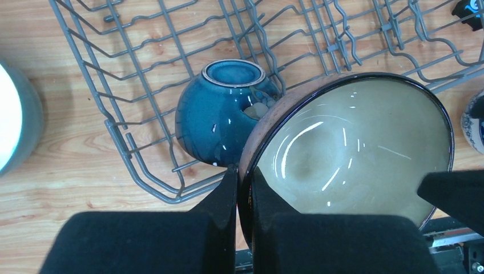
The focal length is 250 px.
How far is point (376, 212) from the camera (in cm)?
17.1
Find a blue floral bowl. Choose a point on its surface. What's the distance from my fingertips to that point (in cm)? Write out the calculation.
Where the fingertips would meet: pixel (245, 170), depth: about 14.9 cm
Blue floral bowl: pixel (230, 94), depth: about 21.1 cm
Ahead = object depth - fingertip depth = 21.1 - 14.9 = 6.2 cm
Right of the fingertips: about -1.3 cm
Down from the fingertips: about -5.7 cm
Straight-line distance = sqrt(ahead^2 + right^2 + down^2) = sqrt(6.2^2 + (-1.3)^2 + (-5.7)^2) = 8.5 cm
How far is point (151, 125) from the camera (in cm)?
31.2
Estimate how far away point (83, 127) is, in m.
0.302
